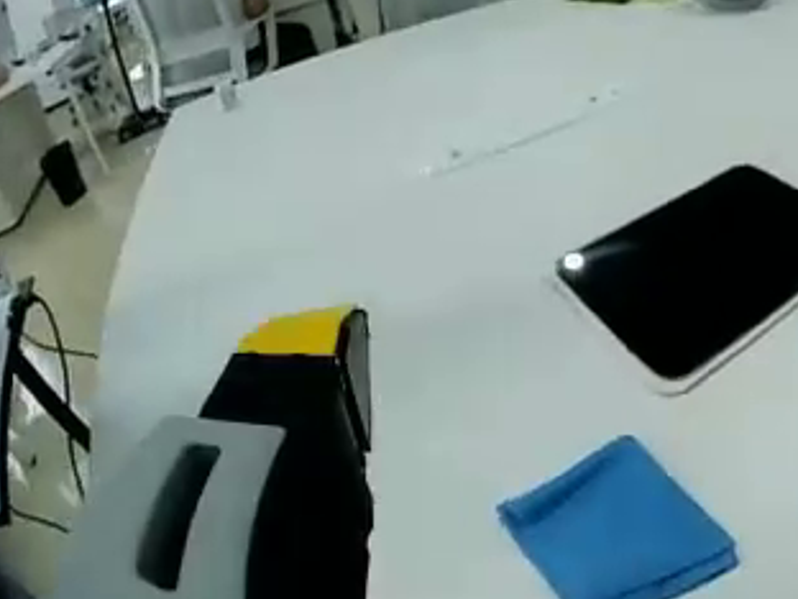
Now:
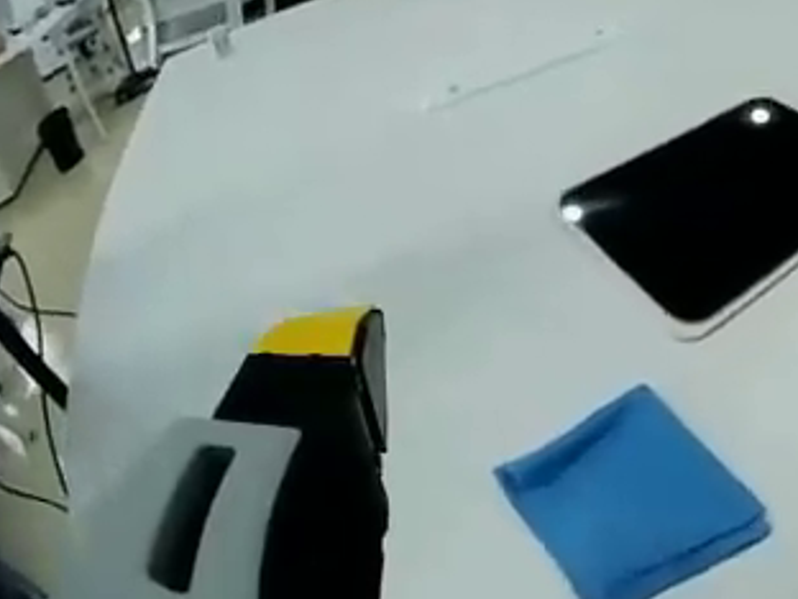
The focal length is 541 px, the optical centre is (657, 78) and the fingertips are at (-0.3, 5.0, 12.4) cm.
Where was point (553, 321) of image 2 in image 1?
[546, 377]
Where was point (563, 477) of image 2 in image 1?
[557, 513]
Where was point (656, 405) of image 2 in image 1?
[639, 453]
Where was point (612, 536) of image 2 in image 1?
[599, 563]
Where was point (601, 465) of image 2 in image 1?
[591, 504]
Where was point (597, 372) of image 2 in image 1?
[582, 422]
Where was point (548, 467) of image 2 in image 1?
[544, 505]
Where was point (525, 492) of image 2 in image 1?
[524, 527]
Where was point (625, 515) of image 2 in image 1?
[611, 546]
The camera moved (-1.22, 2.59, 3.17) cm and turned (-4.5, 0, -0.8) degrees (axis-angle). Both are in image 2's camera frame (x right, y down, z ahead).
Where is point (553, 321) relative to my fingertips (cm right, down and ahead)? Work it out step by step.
In image 1: (546, 377)
Lens distortion: too large to triangulate
Depth by eye ≈ 30.5 cm
Right of the camera ≈ -6.4 cm
Down from the camera ≈ 15.0 cm
From the fingertips = (right, down, depth) - fingertips = (-6.4, 15.0, 30.5) - (-0.3, 5.0, 12.4) = (-6.1, 10.0, 18.1) cm
Would closing now pinch that exact spot? no
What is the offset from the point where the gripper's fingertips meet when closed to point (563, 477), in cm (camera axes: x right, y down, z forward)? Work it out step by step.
In image 1: (557, 513)
Lens distortion: too large to triangulate
Depth by eye ≈ 20.6 cm
Right of the camera ≈ -4.5 cm
Down from the camera ≈ 19.3 cm
From the fingertips = (right, down, depth) - fingertips = (-4.5, 19.3, 20.6) - (-0.3, 5.0, 12.4) = (-4.2, 14.3, 8.2) cm
Would closing now pinch that exact spot? no
